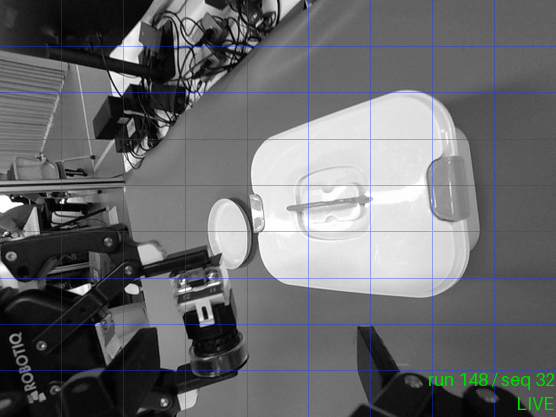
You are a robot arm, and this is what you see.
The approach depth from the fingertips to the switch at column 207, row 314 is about 65 millimeters.
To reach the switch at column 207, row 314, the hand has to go left.
